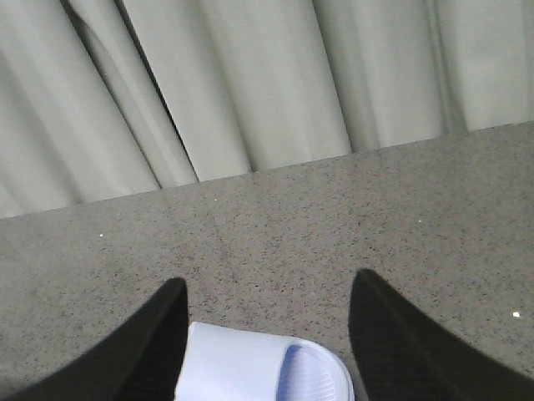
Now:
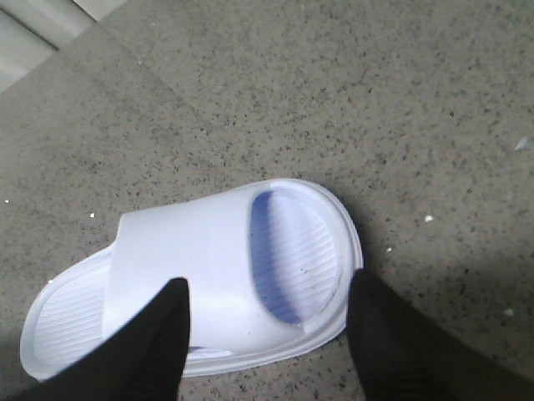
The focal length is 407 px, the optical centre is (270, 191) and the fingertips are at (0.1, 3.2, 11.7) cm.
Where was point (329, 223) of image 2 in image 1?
[336, 382]
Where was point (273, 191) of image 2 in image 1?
[301, 347]
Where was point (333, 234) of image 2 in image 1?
[337, 391]
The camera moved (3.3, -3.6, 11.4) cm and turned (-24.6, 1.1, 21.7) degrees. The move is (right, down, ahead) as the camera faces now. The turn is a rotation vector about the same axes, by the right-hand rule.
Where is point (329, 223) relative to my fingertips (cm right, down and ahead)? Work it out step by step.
In image 1: (336, 382)
Lens distortion: small
Without the rotation = (336, 382) rotated by (24.6, -1.1, -21.7) degrees = (352, 166)
Disparity in y = 166 - 223 = -57 px
Pixels from centre = 166 - 191 = -25 px
Depth = (focal length * move down - pixels from centre * move ahead) / disparity = (407 * (-3.6) - (-25) * 11.4) / (-57) = (-1465.2 - (-285)) / (-57) = -1180.2 / (-57) = 20.7 cm
Right of the camera = (x - centre x) * depth / focal length = (329 - 270) * 20.7 / 407 = 3.0 cm
Down from the camera = (y - centre y) * depth / focal length = (223 - 191) * 20.7 / 407 = 1.6 cm
From the fingertips = (right, down, depth) - fingertips = (3.0, 1.6, 20.7) - (0.1, 3.2, 11.7) = (2.9, -1.6, 9.0) cm
Between the fingers? no
